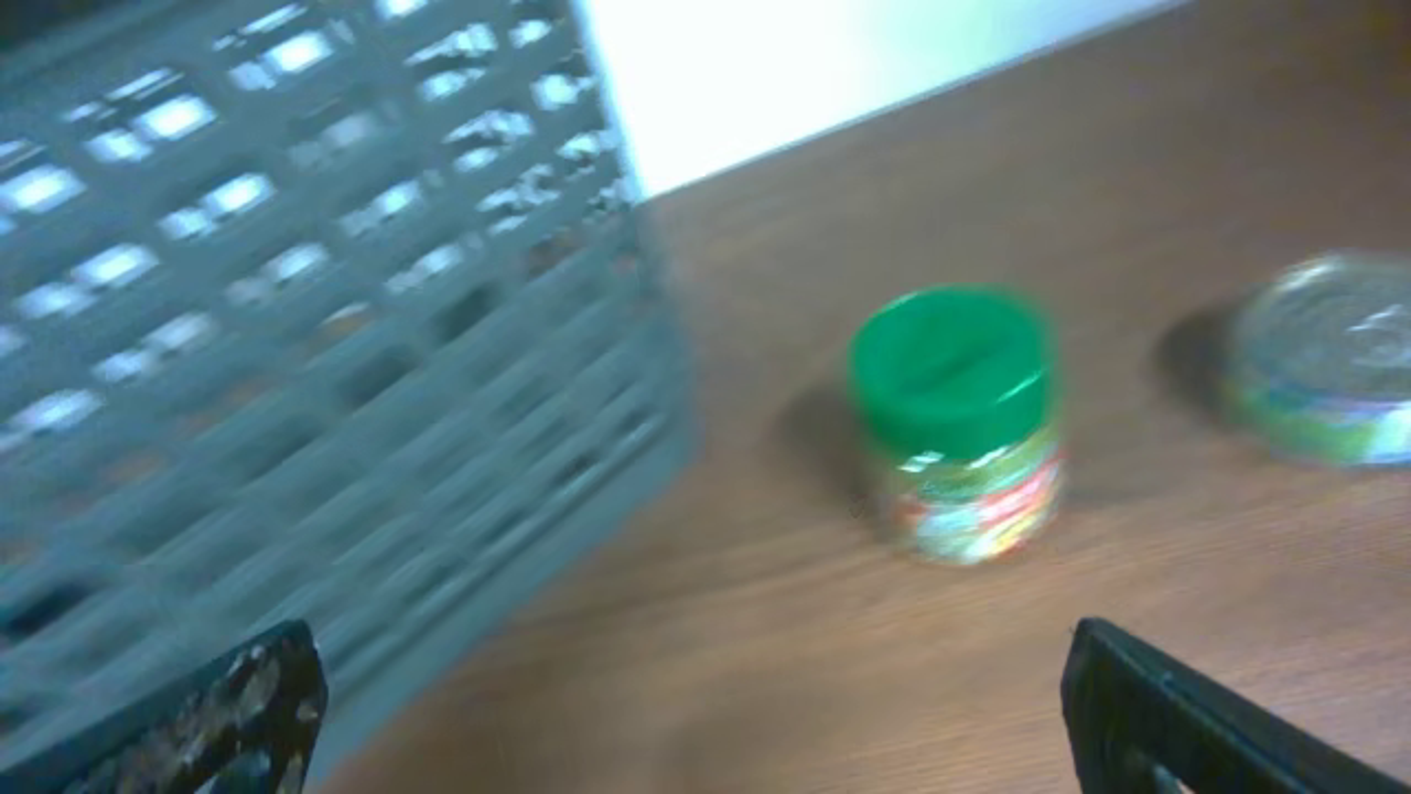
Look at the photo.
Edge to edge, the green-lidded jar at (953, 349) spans 6.0 centimeters.
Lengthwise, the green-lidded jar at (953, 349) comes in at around 10.4 centimeters.
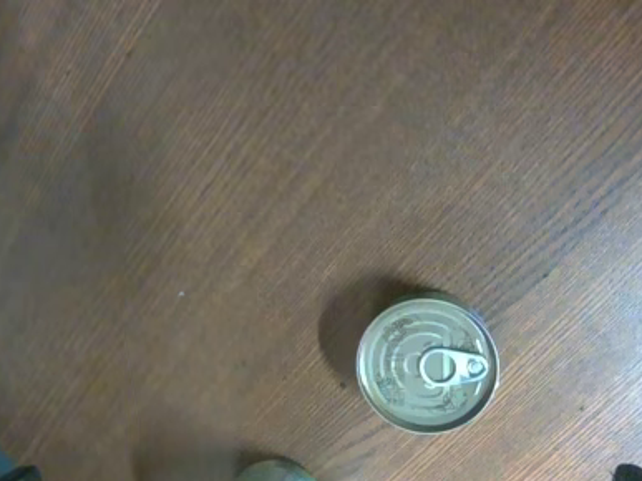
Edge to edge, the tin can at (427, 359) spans 7.4 centimeters.
